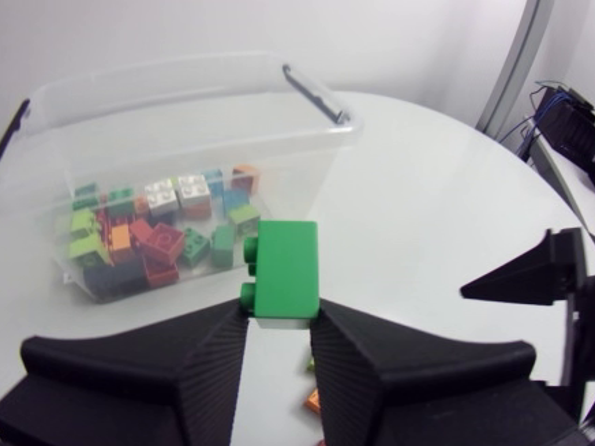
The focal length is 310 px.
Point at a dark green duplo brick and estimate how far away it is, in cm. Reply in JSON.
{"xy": [289, 266], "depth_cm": 10.4}
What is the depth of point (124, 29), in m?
0.428
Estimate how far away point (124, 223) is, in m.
0.205
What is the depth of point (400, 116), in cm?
65.3
